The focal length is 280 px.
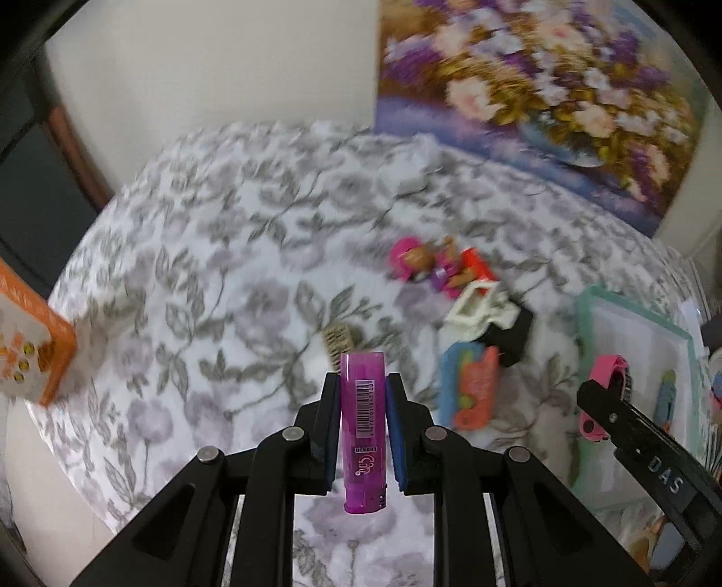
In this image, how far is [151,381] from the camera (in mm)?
215

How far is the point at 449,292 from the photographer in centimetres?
24.5

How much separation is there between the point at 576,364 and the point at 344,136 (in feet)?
1.494

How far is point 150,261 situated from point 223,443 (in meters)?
0.255

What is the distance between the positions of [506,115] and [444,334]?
13.87 inches

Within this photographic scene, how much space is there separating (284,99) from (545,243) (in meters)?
0.509

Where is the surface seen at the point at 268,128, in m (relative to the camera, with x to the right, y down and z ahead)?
(-0.172, -0.342, 0.422)

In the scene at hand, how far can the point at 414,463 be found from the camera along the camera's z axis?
0.222 ft

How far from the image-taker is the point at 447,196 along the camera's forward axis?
0.317m

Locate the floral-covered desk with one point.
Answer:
(203, 270)

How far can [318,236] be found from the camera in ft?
0.947

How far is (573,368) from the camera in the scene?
21.4 centimetres

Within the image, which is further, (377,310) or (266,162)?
(266,162)

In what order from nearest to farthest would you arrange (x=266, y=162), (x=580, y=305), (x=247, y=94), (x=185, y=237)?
(x=580, y=305) < (x=185, y=237) < (x=266, y=162) < (x=247, y=94)

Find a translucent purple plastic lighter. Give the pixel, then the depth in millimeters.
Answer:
[363, 425], 112 millimeters

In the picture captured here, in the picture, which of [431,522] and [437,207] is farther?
[437,207]

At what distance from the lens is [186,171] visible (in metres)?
0.377

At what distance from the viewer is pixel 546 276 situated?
0.261 metres

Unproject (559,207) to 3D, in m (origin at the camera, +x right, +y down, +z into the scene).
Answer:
(0.301, -0.154, 0.316)
